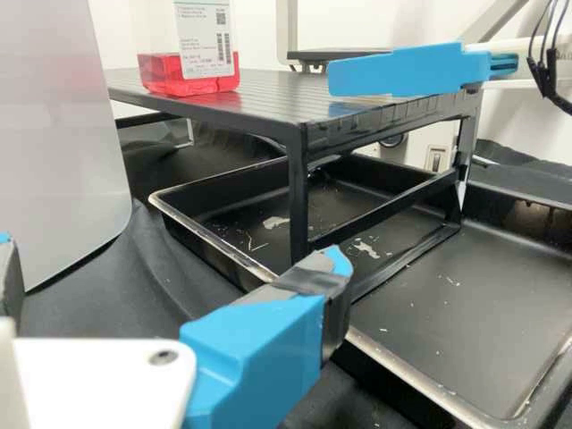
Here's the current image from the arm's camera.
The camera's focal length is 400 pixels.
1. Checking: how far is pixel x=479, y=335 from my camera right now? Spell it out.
Twenty-eight centimetres.
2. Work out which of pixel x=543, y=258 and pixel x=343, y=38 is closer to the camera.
Pixel x=543, y=258.
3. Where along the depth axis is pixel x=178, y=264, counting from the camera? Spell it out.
Thirty-four centimetres.
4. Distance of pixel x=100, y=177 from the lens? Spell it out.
Thirty-seven centimetres.
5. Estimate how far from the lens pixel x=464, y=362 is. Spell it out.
Twenty-six centimetres.
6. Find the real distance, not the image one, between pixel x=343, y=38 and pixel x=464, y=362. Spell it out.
Sixty-nine centimetres.
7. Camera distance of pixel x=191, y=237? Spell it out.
Thirty-seven centimetres.
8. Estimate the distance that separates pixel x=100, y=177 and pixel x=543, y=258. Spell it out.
Forty-one centimetres.
